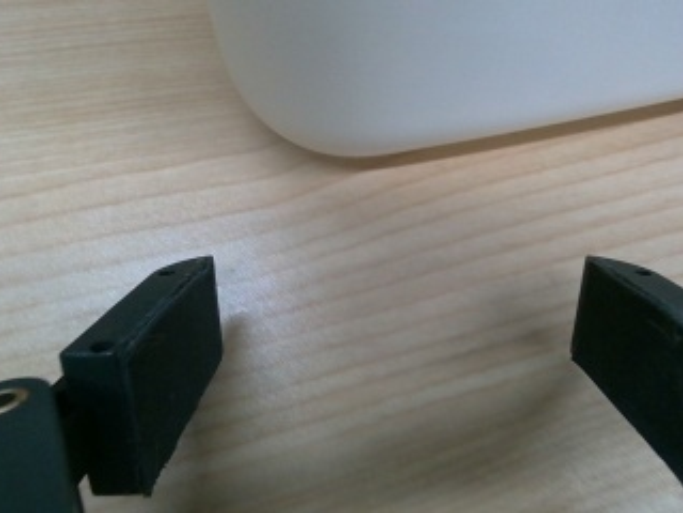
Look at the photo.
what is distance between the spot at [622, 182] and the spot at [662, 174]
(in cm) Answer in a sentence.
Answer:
The distance separating the spot at [622, 182] and the spot at [662, 174] is roughly 1.3 cm.
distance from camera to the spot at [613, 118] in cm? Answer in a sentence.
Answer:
The depth of the spot at [613, 118] is 13.6 cm.
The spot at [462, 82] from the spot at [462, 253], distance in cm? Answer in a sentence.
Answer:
A string stretched from the spot at [462, 82] to the spot at [462, 253] would measure 4.0 cm.
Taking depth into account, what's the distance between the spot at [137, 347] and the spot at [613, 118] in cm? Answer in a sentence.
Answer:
The segment joining the spot at [137, 347] and the spot at [613, 118] has a length of 14.1 cm.
